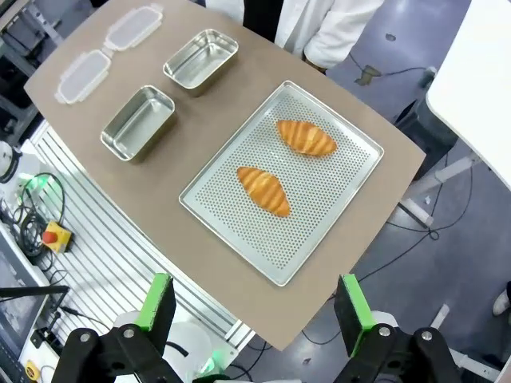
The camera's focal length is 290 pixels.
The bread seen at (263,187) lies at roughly six hundred three millimetres from the camera.
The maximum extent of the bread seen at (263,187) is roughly one hundred forty-four millimetres.
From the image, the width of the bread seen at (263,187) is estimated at sixty-seven millimetres.
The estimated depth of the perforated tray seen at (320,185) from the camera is six hundred forty-nine millimetres.
